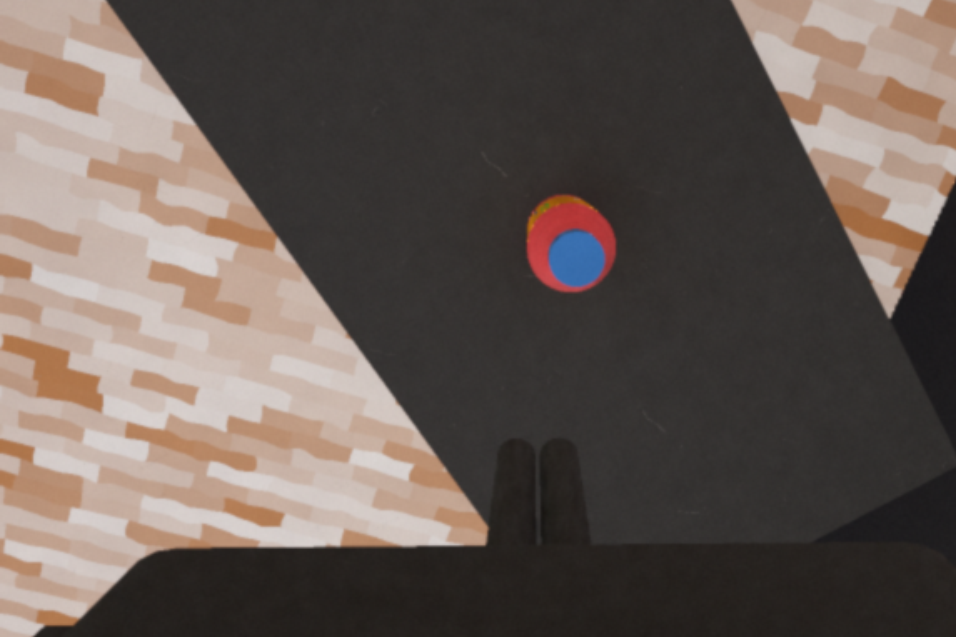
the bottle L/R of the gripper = right
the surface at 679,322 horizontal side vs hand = right
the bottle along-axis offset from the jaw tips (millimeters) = 198
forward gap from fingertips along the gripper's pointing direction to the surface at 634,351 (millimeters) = 314
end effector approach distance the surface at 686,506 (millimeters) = 318
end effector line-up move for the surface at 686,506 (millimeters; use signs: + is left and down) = -123, +213
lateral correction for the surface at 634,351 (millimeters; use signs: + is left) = -76
